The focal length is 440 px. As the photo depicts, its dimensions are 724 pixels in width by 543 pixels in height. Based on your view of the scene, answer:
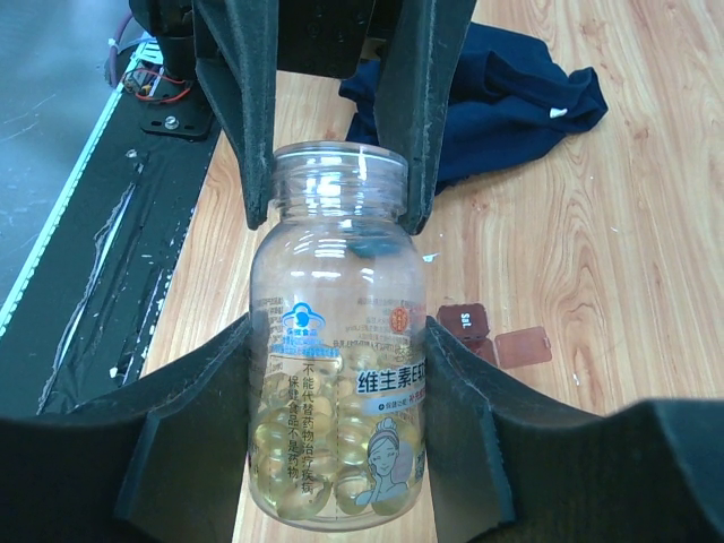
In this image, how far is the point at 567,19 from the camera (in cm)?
58.5

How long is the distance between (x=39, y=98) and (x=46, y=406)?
0.333 meters

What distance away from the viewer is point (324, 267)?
105 mm

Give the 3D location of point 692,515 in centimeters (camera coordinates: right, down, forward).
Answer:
(2.3, 1.7, 3.1)

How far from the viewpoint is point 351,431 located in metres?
0.103

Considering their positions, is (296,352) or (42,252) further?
(42,252)

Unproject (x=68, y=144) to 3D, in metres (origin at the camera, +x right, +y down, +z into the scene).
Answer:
(-0.293, -0.126, 0.440)

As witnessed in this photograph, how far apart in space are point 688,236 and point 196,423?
0.503 metres

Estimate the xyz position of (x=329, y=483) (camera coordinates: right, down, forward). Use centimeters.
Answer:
(-0.7, 5.0, 10.2)

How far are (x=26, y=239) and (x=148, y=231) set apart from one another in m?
0.106

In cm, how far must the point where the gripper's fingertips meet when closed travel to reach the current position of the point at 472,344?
22.7

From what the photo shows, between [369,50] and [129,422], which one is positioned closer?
[129,422]

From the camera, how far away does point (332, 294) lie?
10.4cm

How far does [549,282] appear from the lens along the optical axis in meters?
0.401

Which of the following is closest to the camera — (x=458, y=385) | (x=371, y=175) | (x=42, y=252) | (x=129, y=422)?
(x=129, y=422)

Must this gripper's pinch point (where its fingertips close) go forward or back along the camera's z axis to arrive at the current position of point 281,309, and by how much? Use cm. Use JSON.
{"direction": "back", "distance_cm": 4.2}

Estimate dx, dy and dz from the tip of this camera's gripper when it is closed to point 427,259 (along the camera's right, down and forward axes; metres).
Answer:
(0.069, -0.028, 0.257)

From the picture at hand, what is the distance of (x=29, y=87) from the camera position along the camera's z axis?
0.471m

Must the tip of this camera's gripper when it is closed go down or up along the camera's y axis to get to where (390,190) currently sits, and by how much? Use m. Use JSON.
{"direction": "up", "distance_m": 0.040}

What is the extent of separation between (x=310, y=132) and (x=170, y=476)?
17.03 inches

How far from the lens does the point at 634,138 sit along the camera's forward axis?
1.607 ft

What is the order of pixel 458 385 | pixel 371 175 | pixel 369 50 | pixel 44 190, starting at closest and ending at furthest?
1. pixel 458 385
2. pixel 371 175
3. pixel 369 50
4. pixel 44 190

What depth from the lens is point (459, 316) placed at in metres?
0.356

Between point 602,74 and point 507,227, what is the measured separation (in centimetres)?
27.8

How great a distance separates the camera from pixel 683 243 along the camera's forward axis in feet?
1.407

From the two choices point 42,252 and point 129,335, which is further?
point 42,252

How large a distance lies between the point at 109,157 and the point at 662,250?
553 millimetres
